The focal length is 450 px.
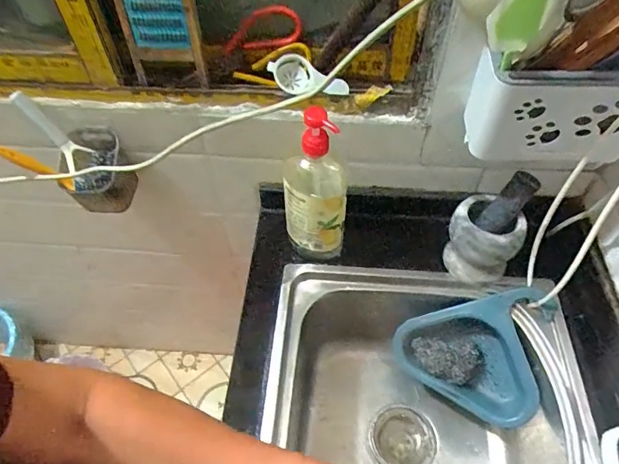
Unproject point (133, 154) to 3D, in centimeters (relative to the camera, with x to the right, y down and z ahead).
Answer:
(-27.5, -12.1, 69.8)

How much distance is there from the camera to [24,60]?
1.991ft

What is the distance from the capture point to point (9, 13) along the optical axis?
1.833 ft

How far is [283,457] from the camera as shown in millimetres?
367

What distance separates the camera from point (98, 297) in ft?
3.625

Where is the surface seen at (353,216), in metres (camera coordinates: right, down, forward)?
(0.080, -0.027, 0.811)

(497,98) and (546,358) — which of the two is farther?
(546,358)

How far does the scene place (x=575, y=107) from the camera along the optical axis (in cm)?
50.9

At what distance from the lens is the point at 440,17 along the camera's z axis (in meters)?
0.565

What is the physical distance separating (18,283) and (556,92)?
1.134m

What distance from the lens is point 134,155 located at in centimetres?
69.9

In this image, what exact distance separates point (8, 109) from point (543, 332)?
2.751 feet

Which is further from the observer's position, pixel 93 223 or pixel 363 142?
pixel 93 223

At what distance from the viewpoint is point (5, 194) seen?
820 mm

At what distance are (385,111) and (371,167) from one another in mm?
109

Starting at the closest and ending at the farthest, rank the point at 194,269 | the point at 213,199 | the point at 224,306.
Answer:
the point at 213,199, the point at 194,269, the point at 224,306

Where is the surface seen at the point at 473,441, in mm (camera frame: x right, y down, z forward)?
(272, 349, 745)

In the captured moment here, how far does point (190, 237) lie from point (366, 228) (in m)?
0.372

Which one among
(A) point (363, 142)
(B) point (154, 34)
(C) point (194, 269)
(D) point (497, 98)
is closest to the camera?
(D) point (497, 98)

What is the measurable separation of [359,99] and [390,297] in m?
0.314

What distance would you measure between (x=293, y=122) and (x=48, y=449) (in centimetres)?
50.0

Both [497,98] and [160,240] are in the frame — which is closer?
[497,98]

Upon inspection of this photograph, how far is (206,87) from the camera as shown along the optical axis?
67.6cm
